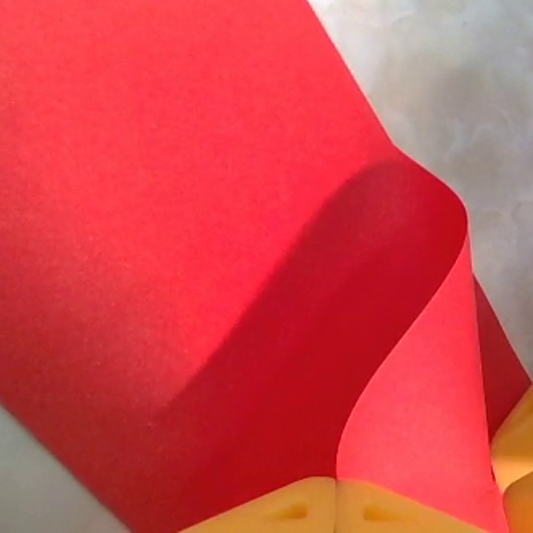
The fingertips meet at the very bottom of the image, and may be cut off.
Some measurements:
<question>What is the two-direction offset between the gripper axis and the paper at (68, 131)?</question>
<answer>4.1 centimeters to the left, 5.0 centimeters up.</answer>
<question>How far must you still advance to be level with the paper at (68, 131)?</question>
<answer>2.7 centimeters.</answer>
